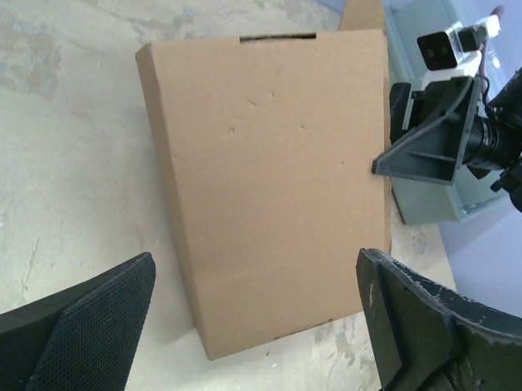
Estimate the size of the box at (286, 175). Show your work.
Real size: about 25.2 cm
Opposite edges: (258, 36), (317, 323)
Apparent size = sqrt((317 - 258)^2 + (323 - 36)^2) = 293 px
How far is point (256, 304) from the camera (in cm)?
30.5
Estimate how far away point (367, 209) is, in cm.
32.1
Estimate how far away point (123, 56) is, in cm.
39.1
